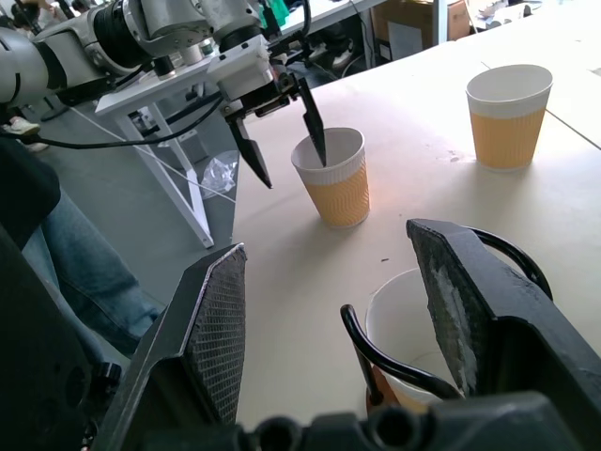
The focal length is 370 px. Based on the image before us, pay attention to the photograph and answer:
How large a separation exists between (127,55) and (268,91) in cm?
16.0

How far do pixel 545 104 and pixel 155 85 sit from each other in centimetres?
114.7

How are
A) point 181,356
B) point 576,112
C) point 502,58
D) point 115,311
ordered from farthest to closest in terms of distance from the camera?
1. point 115,311
2. point 502,58
3. point 576,112
4. point 181,356

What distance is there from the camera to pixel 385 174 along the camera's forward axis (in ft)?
1.457

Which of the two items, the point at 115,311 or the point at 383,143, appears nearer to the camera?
the point at 383,143

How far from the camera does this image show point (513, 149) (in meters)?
0.374

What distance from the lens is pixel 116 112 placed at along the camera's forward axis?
3.908 ft

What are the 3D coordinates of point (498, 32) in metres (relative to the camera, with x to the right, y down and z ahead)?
(0.365, -0.350, 0.659)

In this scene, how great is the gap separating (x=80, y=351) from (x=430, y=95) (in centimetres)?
55.1

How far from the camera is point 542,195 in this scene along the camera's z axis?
1.162 ft

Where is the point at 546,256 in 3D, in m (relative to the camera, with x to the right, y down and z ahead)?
(0.207, 0.025, 0.303)

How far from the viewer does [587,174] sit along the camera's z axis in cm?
36.0

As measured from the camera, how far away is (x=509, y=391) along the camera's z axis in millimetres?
66

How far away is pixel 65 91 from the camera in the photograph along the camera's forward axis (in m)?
0.371

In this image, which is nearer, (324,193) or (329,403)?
(329,403)

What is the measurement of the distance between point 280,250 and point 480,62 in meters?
0.472

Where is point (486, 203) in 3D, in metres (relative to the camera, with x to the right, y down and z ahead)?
(0.190, -0.022, 0.366)

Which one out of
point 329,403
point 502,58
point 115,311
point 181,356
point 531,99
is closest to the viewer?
point 181,356

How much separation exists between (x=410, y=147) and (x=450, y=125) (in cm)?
6.8

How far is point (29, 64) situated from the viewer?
1.090 ft

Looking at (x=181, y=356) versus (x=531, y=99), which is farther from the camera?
(x=531, y=99)

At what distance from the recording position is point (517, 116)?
0.344m

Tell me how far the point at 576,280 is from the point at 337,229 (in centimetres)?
21.0
